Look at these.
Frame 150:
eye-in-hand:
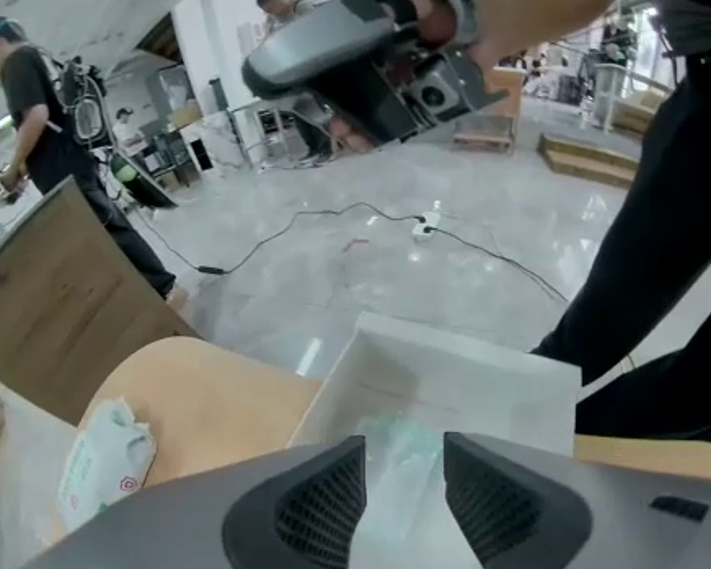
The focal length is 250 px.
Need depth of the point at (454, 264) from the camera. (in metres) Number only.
1.00

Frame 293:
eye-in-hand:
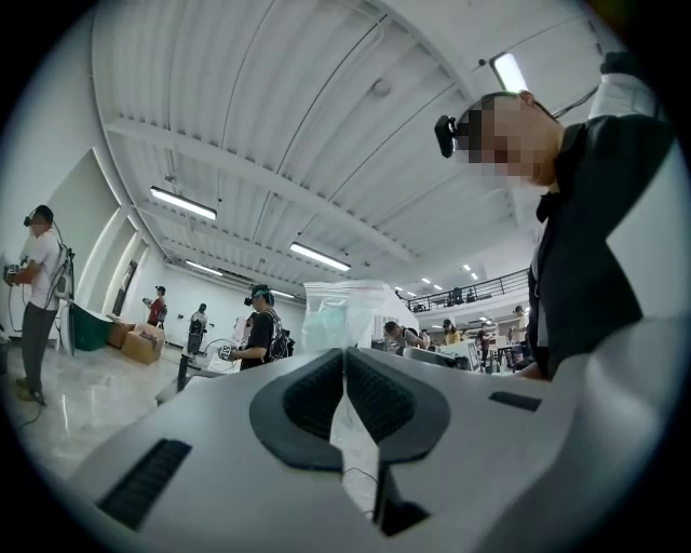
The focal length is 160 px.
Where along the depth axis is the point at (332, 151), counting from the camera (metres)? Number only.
1.47

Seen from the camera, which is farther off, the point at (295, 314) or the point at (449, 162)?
point at (295, 314)

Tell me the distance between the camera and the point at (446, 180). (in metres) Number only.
1.59

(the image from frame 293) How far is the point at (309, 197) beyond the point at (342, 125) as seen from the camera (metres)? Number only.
0.71

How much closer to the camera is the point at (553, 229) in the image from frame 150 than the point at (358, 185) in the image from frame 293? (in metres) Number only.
0.78

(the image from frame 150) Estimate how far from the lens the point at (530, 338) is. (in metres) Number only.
0.68

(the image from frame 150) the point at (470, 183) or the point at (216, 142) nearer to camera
point at (470, 183)

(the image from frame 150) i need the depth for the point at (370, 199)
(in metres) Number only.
1.59

